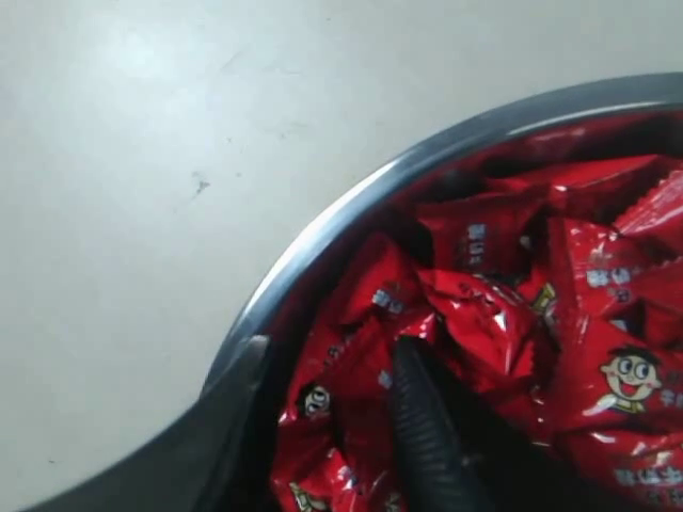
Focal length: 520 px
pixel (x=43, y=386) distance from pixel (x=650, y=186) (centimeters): 20.7
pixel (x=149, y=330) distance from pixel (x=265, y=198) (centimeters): 6.2
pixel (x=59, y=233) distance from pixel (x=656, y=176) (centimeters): 19.6
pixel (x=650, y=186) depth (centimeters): 12.6
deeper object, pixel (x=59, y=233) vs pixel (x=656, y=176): pixel (x=59, y=233)
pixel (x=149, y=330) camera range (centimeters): 18.6
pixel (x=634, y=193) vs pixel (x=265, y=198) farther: pixel (x=265, y=198)
